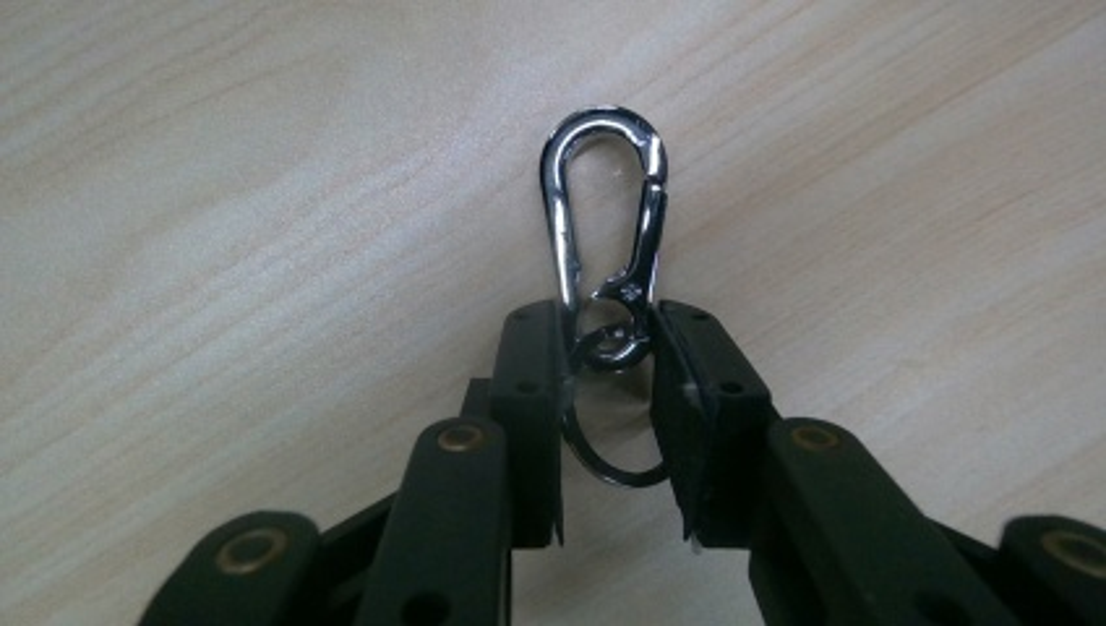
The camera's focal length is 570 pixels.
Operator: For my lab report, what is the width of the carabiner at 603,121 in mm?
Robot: approx. 20 mm
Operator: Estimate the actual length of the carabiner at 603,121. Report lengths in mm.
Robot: approx. 48 mm
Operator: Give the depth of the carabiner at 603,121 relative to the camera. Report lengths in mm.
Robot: approx. 104 mm
